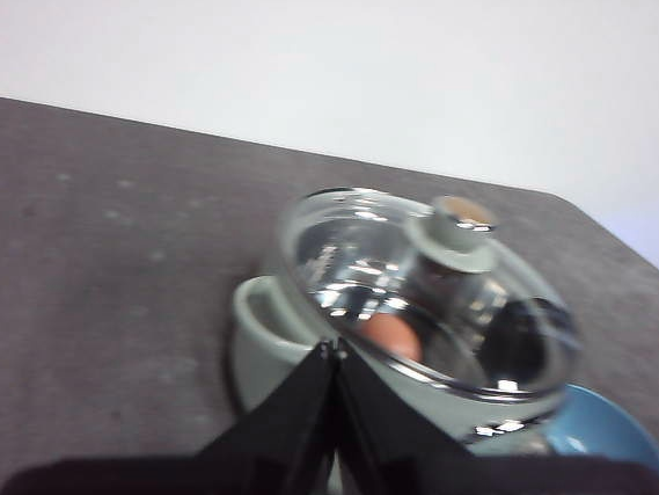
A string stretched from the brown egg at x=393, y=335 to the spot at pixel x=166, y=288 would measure 22.4 cm.
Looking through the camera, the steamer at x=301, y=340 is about 31.6 cm away.
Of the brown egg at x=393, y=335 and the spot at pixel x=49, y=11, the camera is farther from the spot at pixel x=49, y=11.
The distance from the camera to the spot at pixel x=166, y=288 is 49.6 cm.
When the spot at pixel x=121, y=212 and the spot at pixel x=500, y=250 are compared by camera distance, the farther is the spot at pixel x=121, y=212.
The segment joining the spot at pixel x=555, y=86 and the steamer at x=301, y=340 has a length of 89.0 cm.
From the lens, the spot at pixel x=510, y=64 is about 93.7 cm away.
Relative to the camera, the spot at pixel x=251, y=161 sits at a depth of 79.7 cm.
